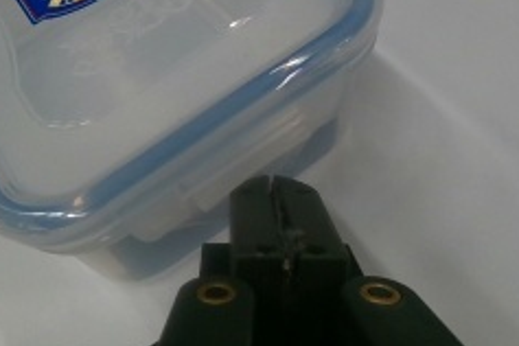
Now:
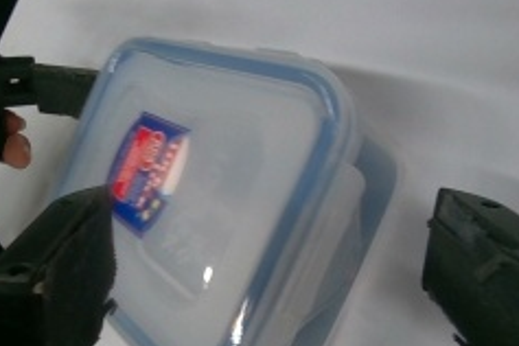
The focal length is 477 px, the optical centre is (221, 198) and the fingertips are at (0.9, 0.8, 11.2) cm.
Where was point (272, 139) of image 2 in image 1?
[273, 2]
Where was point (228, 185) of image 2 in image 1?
[192, 20]
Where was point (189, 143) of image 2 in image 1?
out of view
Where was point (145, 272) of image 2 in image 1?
[16, 64]
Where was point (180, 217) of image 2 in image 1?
[104, 25]
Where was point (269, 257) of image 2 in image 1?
[202, 120]
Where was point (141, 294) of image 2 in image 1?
out of view
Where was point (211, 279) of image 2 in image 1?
[109, 109]
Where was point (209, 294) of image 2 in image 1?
[95, 126]
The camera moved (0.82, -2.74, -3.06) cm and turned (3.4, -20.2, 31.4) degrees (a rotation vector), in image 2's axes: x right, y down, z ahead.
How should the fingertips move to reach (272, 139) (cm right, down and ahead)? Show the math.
Match in image 1: (273, 2)
Lens distortion: small
Without the rotation = (273, 2) rotated by (-3.4, 20.2, -31.4) degrees = (332, -22)
Disparity in y = -22 - 139 = -161 px
Pixels from centre = -22 - 198 = -220 px
Depth = (focal length * move down - pixels from centre * move ahead) / disparity = (477 * (-2.74) - (-220) * (-3.06)) / (-161) = (-1306.98 - 673.2) / (-161) = -1980.18 / (-161) = 12.3 cm
Right of the camera = (x - centre x) * depth / focal length = (272 - 221) * 12.3 / 477 = 1.3 cm
Down from the camera = (y - centre y) * depth / focal length = (139 - 198) * 12.3 / 477 = -1.5 cm
Offset = (right, down, depth) - fingertips = (1.3, -1.5, 12.3) - (0.9, 0.8, 11.2) = (0.4, -2.3, 1.1) cm
Between the fingers? no
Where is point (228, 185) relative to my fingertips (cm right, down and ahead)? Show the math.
Match in image 1: (192, 20)
Lens distortion: small
Without the rotation = (192, 20) rotated by (-3.4, 20.2, -31.4) degrees = (272, 45)
Disparity in y = 45 - 185 = -140 px
Pixels from centre = 45 - 198 = -153 px
Depth = (focal length * move down - pixels from centre * move ahead) / disparity = (477 * (-2.74) - (-153) * (-3.06)) / (-140) = (-1306.98 - 468.18) / (-140) = -1775.16 / (-140) = 12.7 cm
Right of the camera = (x - centre x) * depth / focal length = (228 - 221) * 12.7 / 477 = 0.2 cm
Down from the camera = (y - centre y) * depth / focal length = (185 - 198) * 12.7 / 477 = -0.3 cm
Offset = (right, down, depth) - fingertips = (0.2, -0.3, 12.7) - (0.9, 0.8, 11.2) = (-0.7, -1.1, 1.5) cm
Between the fingers? no
